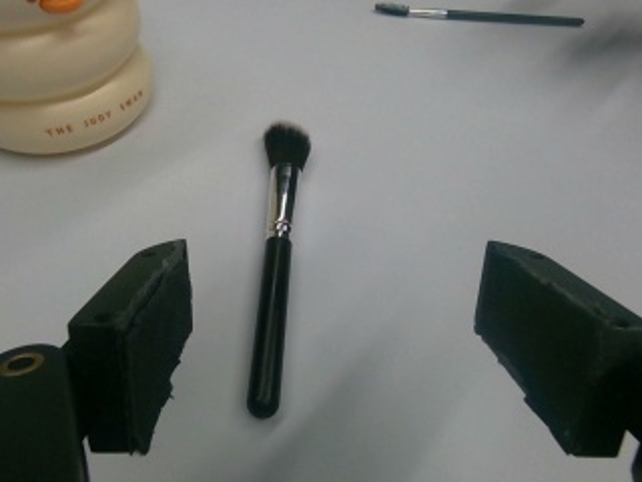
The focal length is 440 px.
Point (53,137) from the silver ferrule at (283,199), distance? Roughly is fine. Write numbers in words. -> one hundred seventeen millimetres
What depth does the camera see the silver ferrule at (283,199) at? Roughly is fine. Write numbers in words. -> two hundred ten millimetres
Is the camera more than 300 millimetres away from point (53,137)? (yes/no) -> no
What is the direct line distance between point (41,91) and point (125,191)? Roughly is fine. Write numbers in words. -> fifty-seven millimetres
Find the real distance, not the image one, between point (51,294) and point (217,298). Roughly is fine. Write numbers in words. -> seventy millimetres
Is point (61,237) or point (624,330) the nearer one? -> point (624,330)
Order point (51,294) and point (125,191) by distance to the camera: which is closest? -> point (51,294)
